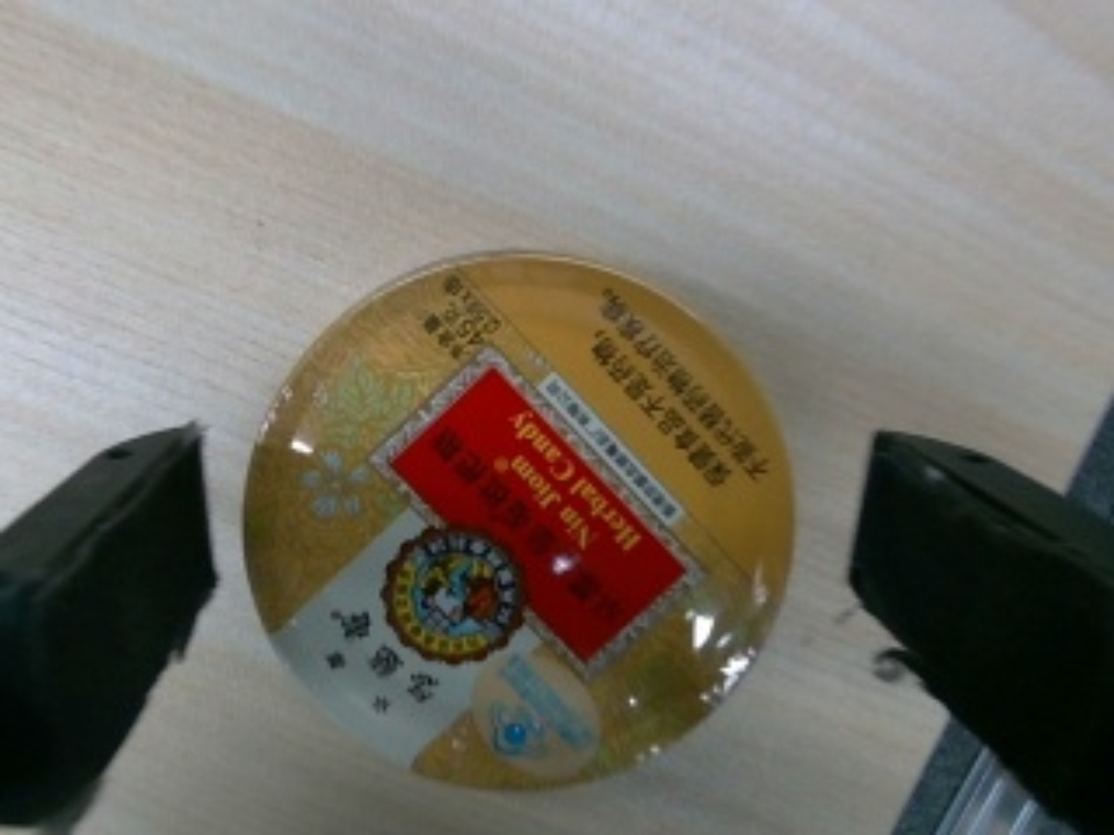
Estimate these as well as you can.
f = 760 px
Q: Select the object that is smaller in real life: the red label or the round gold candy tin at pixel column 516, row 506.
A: red label
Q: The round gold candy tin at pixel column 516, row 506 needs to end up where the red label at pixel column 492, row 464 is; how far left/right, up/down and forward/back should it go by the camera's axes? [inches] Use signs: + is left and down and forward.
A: (0.1, -0.2, 0.0)
